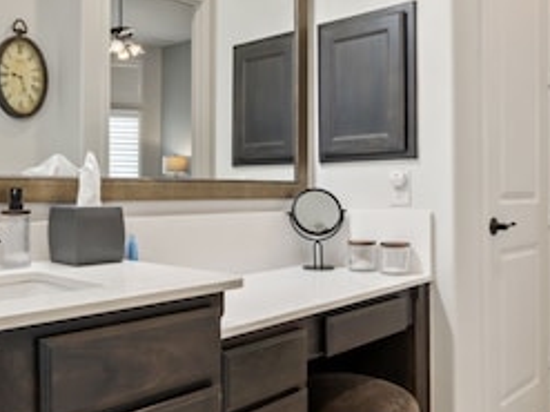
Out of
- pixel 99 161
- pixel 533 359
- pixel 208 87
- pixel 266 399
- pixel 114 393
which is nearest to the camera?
pixel 114 393

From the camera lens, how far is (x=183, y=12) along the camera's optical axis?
2035 mm

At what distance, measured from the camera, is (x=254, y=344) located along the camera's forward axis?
54.7 inches

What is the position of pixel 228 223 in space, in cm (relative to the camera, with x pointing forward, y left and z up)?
(212, 18, -6)

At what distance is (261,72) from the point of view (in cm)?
235

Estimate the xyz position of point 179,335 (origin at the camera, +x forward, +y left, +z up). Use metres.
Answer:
(1.14, 0.19, -0.24)

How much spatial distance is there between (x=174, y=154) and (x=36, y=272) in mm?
743

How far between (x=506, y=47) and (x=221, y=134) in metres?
1.19

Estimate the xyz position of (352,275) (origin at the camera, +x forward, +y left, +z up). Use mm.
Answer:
(2168, -251, -236)

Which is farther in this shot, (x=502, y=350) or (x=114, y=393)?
(x=502, y=350)

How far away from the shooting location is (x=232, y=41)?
2.23m

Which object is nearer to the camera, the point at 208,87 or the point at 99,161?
the point at 99,161

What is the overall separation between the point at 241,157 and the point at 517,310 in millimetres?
1296

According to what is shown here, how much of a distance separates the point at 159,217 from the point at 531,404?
6.07 feet

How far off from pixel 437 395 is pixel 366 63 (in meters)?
1.20

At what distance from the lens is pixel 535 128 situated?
2.80m

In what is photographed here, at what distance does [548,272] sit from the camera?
2991 mm

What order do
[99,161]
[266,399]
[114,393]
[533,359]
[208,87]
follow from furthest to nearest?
[533,359] → [208,87] → [99,161] → [266,399] → [114,393]

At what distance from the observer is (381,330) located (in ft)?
6.29

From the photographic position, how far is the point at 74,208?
1494 mm

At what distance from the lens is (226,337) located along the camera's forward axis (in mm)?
1314

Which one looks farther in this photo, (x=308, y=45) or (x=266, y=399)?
(x=308, y=45)

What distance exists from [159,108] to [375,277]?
913 mm
